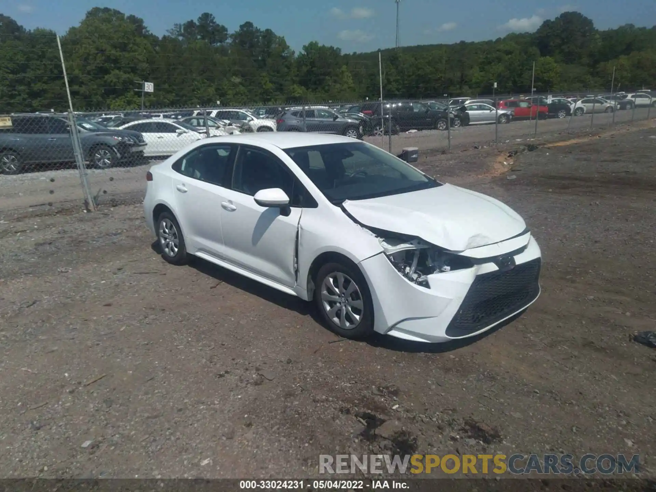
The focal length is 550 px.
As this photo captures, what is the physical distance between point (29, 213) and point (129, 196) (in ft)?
6.17

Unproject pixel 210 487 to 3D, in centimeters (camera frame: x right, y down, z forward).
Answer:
(-64, 132, 304)

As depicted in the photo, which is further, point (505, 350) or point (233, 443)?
point (505, 350)

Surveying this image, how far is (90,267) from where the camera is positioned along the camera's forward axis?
687 centimetres

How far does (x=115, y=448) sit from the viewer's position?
338 cm

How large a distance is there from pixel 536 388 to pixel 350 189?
7.64 ft

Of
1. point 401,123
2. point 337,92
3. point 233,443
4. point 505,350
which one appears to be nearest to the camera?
point 233,443

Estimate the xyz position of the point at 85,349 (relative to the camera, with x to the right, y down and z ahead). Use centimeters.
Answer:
(-205, 87, 468)

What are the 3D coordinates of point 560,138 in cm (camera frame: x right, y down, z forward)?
(896, -413, 2139)

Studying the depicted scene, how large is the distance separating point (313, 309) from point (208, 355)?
119 centimetres

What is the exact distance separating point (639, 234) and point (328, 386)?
18.3 ft

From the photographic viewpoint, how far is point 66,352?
4.63m

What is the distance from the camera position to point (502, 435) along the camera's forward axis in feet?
11.1

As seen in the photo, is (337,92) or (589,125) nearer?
(589,125)

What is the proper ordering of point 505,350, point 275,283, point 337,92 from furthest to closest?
point 337,92, point 275,283, point 505,350

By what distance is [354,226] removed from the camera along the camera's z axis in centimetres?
449

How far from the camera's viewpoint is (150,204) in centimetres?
680

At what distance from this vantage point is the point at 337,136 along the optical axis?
6.28 metres

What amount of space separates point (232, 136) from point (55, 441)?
3652mm

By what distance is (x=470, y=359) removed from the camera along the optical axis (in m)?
4.30

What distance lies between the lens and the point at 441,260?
424 centimetres

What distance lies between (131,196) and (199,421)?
28.0 feet

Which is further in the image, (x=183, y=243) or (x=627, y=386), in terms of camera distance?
(x=183, y=243)
